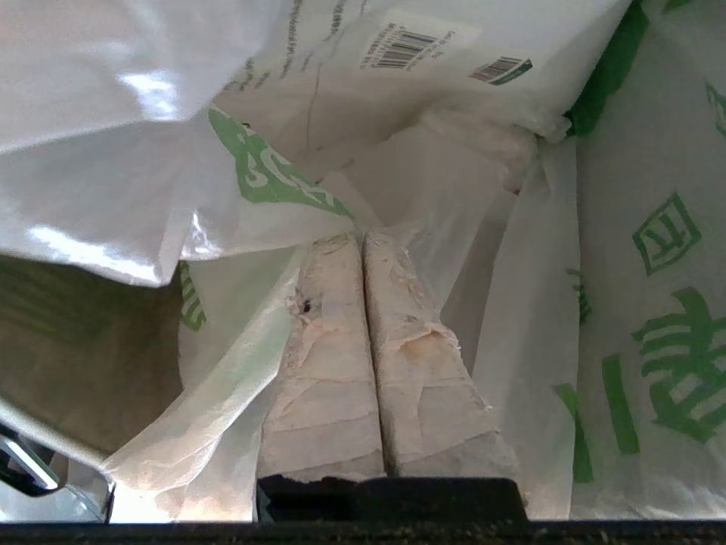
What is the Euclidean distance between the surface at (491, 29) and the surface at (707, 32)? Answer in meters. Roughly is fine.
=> 0.06
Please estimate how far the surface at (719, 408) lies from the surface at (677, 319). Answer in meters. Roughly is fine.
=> 0.03
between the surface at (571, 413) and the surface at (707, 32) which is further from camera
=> surface at (571, 413)
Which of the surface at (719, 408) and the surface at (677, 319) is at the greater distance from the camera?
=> surface at (677, 319)
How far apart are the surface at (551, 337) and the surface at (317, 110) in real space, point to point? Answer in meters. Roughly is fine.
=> 0.13
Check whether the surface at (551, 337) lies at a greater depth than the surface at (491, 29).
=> Yes.
